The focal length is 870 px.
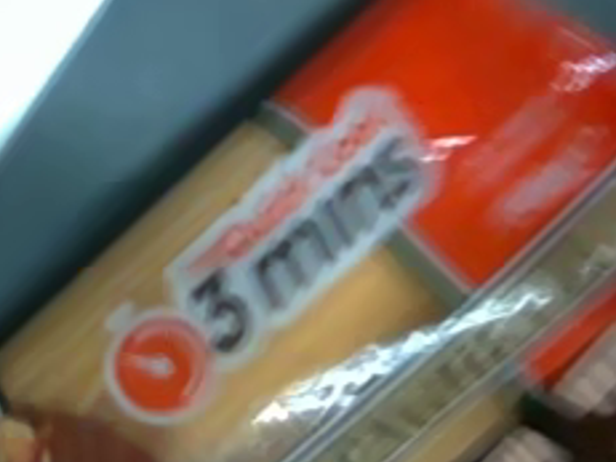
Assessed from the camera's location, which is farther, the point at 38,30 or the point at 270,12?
the point at 270,12

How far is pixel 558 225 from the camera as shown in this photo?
0.170 m

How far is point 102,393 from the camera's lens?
0.153 meters

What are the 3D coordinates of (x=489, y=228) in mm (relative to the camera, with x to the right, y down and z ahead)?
(33, 0, 167)

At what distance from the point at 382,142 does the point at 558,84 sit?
36mm

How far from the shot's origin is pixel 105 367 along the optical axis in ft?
0.504

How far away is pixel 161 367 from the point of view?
0.155m

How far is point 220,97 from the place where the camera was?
0.183 meters

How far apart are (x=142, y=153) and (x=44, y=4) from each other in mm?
43

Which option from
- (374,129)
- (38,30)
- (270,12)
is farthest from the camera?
(270,12)

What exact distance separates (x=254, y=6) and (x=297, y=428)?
8.7 cm

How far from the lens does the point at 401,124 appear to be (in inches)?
6.45

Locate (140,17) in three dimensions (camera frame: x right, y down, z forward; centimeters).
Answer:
(-3.5, -4.4, 17.5)

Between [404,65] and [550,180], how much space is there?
0.035m

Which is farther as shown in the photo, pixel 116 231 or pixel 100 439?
pixel 116 231

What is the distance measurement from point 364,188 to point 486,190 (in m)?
0.023

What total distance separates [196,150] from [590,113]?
77 millimetres

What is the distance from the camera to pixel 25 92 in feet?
0.472

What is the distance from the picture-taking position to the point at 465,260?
0.544 ft

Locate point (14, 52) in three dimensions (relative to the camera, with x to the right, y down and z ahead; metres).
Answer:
(-0.049, -0.030, 0.140)

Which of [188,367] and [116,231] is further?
[116,231]

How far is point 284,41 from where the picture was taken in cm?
18.6

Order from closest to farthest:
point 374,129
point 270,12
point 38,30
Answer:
point 38,30, point 374,129, point 270,12
